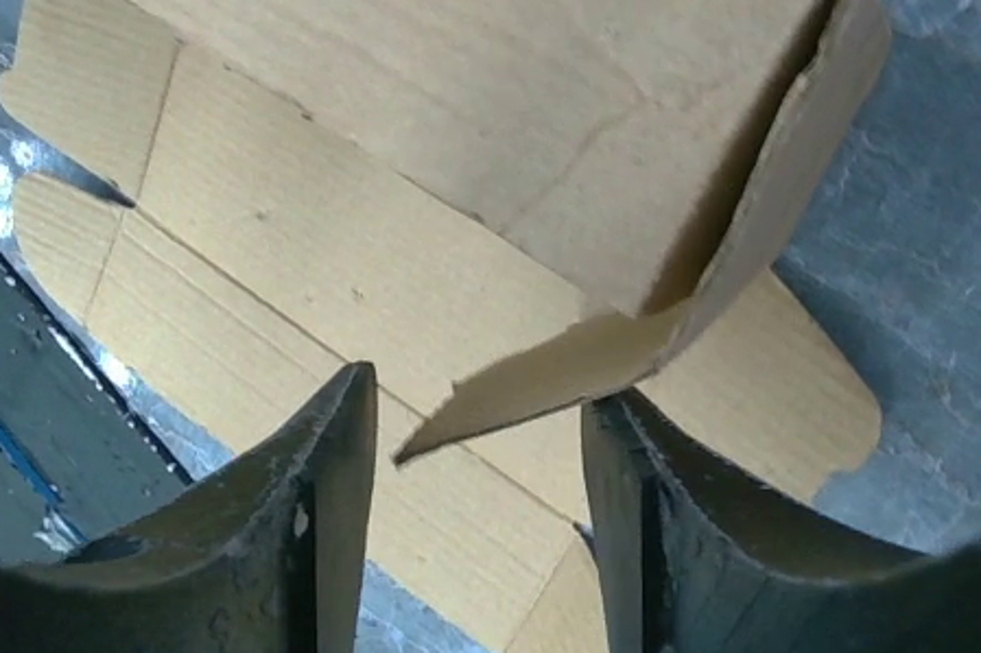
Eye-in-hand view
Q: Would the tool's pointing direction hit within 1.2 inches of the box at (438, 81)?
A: no
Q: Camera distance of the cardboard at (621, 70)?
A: Somewhere near 4.2 inches.
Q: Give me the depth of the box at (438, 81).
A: Maybe 4.7 inches.
